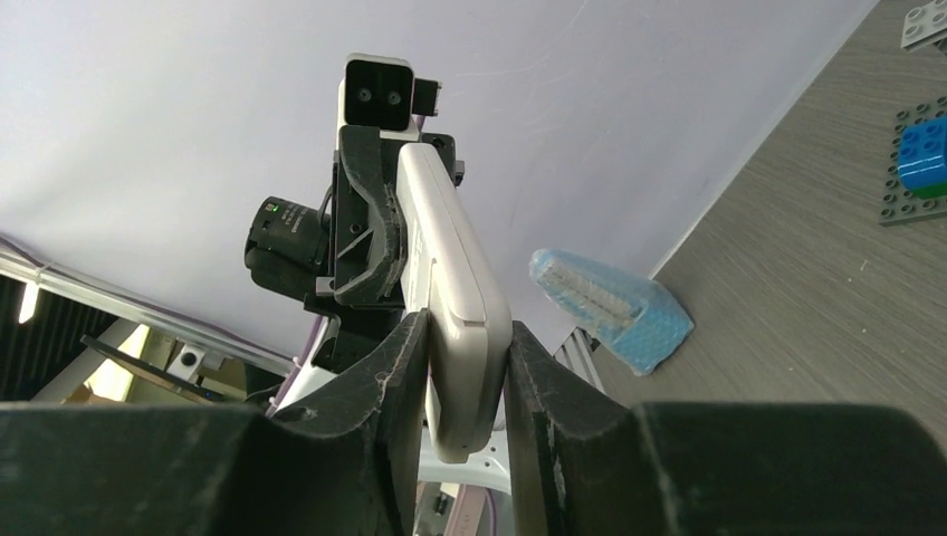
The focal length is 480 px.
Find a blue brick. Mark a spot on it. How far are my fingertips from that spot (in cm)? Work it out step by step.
Where the fingertips would meet: pixel (466, 324), depth ≈ 14.9 cm
Blue brick: pixel (925, 153), depth ≈ 40.2 cm
Ahead = object depth − fingertip depth = 40.2 − 14.9 = 25.3 cm
Right of the fingertips ≈ 38.0 cm
Down from the fingertips ≈ -11.4 cm
Total distance = √(ahead² + right² + down²) = √(25.3² + 38.0² + (-11.4)²) = 47.1 cm
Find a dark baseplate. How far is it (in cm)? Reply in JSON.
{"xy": [893, 209], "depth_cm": 44.7}
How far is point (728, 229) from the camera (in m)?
0.638
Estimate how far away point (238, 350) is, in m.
0.822
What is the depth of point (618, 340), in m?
0.629
